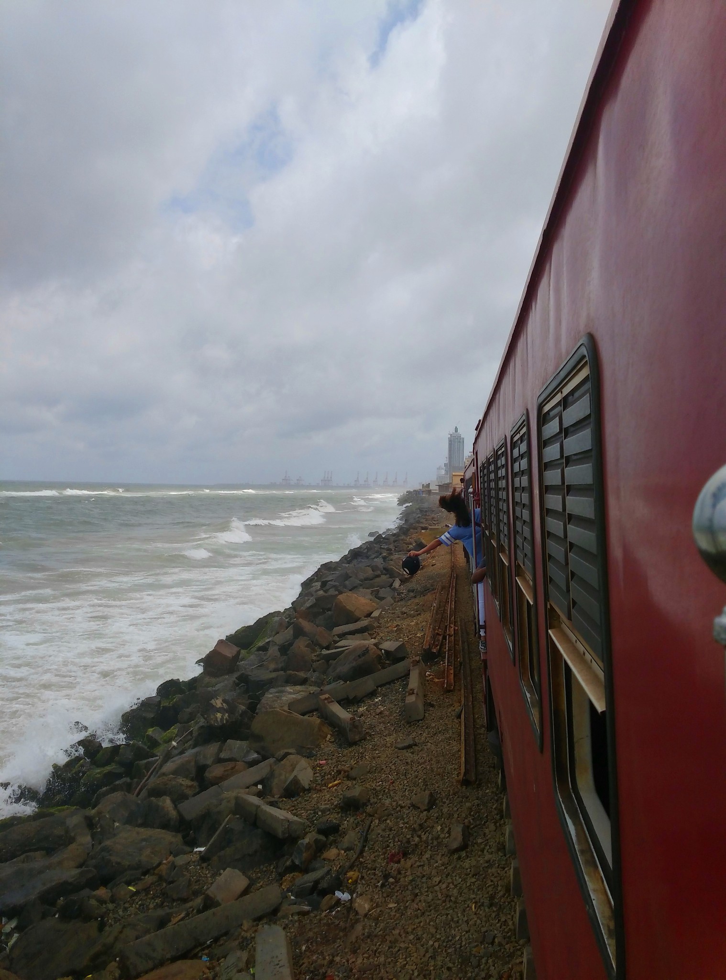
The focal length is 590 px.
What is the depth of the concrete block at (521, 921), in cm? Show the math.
Edge pixels: (518, 898), (523, 940)
Physical size ~ 23.9 cm
Size in pixels = sqrt((523 - 518)**2 + (940 - 898)**2) = 42 px
Distance from the camera = focal length * physical size / size in pixels = 590 * 23.9 / 42 = 335.7 cm
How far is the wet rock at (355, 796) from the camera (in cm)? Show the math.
Edge pixels: (341, 798), (370, 798)
Physical size ~ 24.1 cm
Size in pixels = 370 - 341 = 29 px
Distance from the camera = focal length * physical size / size in pixels = 590 * 24.1 / 29 = 490.3 cm
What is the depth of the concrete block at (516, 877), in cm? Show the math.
Edge pixels: (516, 858), (516, 897)
Physical size ~ 23.7 cm
Size in pixels = 897 - 858 = 39 px
Distance from the camera = focal length * physical size / size in pixels = 590 * 23.7 / 39 = 358.5 cm
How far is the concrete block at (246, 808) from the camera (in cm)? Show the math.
Edge pixels: (235, 796), (260, 806)
Physical size ~ 23.4 cm
Size in pixels = sqrt((260 - 235)**2 + (806 - 796)**2) = 27 px
Distance from the camera = focal length * physical size / size in pixels = 590 * 23.4 / 27 = 511.3 cm
